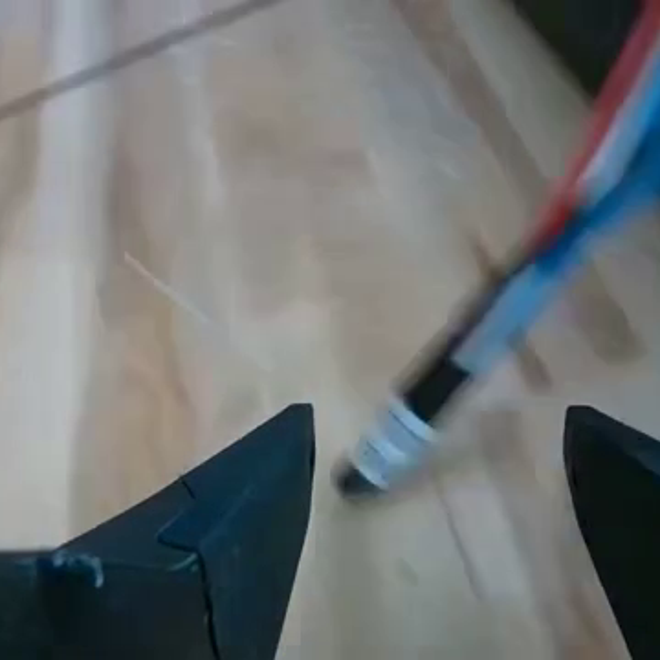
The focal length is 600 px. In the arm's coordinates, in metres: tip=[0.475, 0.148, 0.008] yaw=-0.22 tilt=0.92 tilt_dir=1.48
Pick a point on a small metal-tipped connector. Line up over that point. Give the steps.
Small metal-tipped connector: at (393, 440)
Where the gripper would land: (452, 464)
Error right in the image ≈ -0.011 m
Error up in the image ≈ 0.002 m
Image right, in the arm's axes = (cos(yaw), sin(yaw)) = (cos(-0.22), sin(-0.22)) = (0.976, -0.218)
Image up, in the arm's axes = (-sin(yaw), cos(yaw)) = (0.218, 0.976)
Move = error right · image right + error up · image up = -0.011 · (0.976, -0.218) + 0.002 · (0.218, 0.976) = (-0.010, 0.004) m
Goal = tip + move = (0.475, 0.148) + (-0.010, 0.004) = (0.465, 0.152) m
Distance to move = √((-0.010)² + 0.004²) = 0.011 m
Lined up before moving (within 0.02 m)? 0.011 < 0.02, so yes
